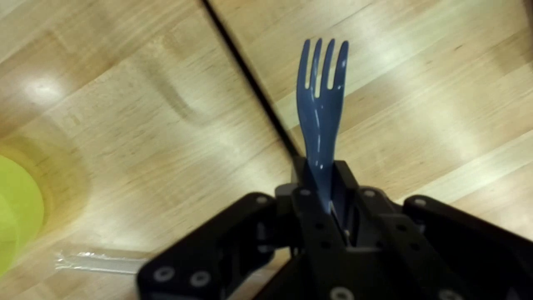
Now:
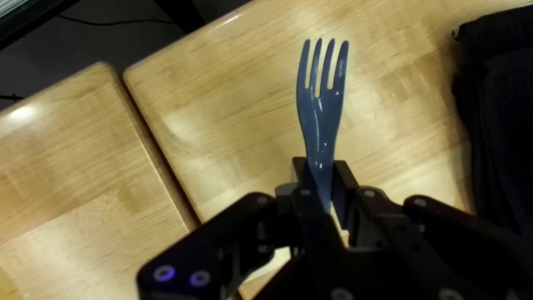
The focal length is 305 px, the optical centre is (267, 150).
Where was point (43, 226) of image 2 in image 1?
[91, 81]
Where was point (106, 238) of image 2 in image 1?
[153, 90]
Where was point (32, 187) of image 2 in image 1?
[76, 41]
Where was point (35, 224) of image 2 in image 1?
[83, 81]
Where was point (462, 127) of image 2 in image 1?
out of view
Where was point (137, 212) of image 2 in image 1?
[181, 59]
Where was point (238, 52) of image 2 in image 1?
out of view
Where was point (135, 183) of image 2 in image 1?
[176, 28]
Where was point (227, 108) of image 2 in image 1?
out of view
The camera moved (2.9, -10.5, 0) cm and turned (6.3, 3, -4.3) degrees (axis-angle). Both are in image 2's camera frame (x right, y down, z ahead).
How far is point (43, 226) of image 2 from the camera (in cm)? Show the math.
Same point in image 1: (91, 81)
Lens distortion: small
Corrected for the turn = (91, 81) rotated by (-6.3, -3, 4.3) degrees = (78, 100)
Parallax in y = 100 - 226 = -126 px
Pixels from centre = 100 - 150 = -50 px
Depth = (focal length * move down - pixels from centre * move ahead) / parallax = (305 * (-10.5) - (-50) * 0) / (-126) = (-3202.5 - 0) / (-126) = -3202.5 / (-126) = 25.4 cm
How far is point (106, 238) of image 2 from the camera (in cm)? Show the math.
Same point in image 1: (153, 90)
Lens distortion: small
Corrected for the turn = (153, 90) rotated by (-6.3, -3, 4.3) degrees = (140, 114)
Parallax in y = 114 - 238 = -124 px
Pixels from centre = 114 - 150 = -36 px
Depth = (focal length * move down - pixels from centre * move ahead) / parallax = (305 * (-10.5) - (-36) * 0) / (-124) = (-3202.5 - 0) / (-124) = -3202.5 / (-124) = 25.8 cm
